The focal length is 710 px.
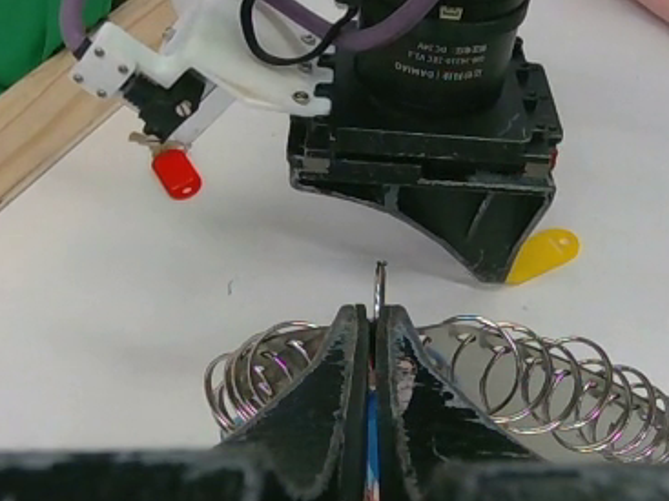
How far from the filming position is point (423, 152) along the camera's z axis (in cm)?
24.7

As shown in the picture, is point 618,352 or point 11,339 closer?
point 618,352

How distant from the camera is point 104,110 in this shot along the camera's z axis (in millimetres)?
507

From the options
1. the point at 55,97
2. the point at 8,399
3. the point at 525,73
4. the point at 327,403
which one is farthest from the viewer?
the point at 55,97

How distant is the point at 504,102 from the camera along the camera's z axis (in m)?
0.25

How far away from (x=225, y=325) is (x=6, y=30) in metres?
0.27

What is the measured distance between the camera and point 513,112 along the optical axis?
24.8 centimetres

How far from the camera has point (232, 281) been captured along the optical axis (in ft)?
1.25

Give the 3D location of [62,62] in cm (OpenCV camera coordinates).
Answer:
(-17.7, -12.3, 47.1)

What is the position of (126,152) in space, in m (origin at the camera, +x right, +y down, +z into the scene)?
(-0.136, -0.065, 0.478)

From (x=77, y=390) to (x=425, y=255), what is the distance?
0.598ft

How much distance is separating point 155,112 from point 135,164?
217 millimetres

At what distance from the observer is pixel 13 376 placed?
367 millimetres

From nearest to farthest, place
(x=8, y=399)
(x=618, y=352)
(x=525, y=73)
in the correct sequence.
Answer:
(x=525, y=73) → (x=618, y=352) → (x=8, y=399)

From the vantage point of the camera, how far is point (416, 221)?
0.958 ft

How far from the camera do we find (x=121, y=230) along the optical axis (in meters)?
0.43

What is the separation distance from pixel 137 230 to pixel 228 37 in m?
0.21

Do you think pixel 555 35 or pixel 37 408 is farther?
pixel 555 35

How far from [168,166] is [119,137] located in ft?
0.21

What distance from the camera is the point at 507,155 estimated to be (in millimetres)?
246

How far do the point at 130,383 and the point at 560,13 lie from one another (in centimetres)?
37.2

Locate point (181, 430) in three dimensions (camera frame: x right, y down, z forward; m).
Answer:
(-0.068, 0.080, 0.325)

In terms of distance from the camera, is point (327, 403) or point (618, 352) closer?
point (327, 403)
